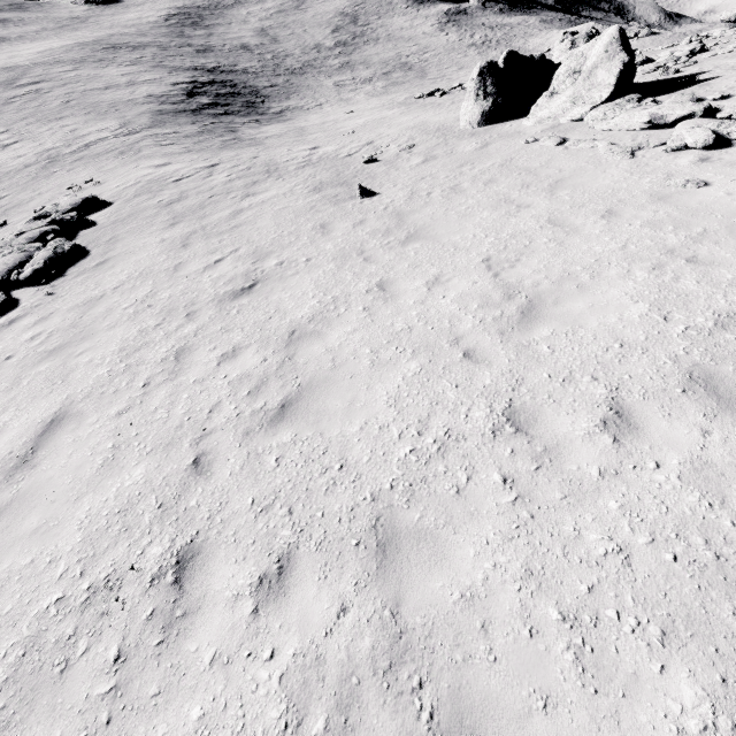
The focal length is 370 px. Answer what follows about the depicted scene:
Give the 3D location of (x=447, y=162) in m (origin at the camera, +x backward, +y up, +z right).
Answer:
(-13.55, 7.56, 2.94)

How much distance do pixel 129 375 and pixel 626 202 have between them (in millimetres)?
10929

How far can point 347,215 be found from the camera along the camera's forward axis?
11.0 metres

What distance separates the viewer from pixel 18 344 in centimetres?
842

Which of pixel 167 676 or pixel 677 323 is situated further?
pixel 677 323

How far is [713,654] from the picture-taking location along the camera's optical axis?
2764 mm

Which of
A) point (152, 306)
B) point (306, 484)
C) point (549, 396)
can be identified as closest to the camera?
point (306, 484)

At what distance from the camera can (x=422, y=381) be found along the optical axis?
5.47 meters

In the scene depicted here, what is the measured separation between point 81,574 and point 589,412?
6.20 metres

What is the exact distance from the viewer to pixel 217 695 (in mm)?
3148

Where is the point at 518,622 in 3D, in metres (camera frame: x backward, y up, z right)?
(-3.16, -2.19, 1.29)

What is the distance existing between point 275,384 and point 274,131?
88.6 ft

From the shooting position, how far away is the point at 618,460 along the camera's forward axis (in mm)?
3984

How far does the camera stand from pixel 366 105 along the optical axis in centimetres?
3444

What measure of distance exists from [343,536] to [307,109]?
41740 millimetres

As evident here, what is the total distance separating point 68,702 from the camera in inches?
129

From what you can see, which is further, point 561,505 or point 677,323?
point 677,323

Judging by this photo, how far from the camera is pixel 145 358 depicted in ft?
23.3

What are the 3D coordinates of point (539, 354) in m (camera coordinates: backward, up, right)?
(-5.39, 0.19, 2.52)

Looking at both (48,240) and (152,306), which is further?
(48,240)

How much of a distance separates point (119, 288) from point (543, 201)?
36.2 ft

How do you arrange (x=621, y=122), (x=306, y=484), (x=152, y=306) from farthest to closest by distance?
(x=621, y=122)
(x=152, y=306)
(x=306, y=484)

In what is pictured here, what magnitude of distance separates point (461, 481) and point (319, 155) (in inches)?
747
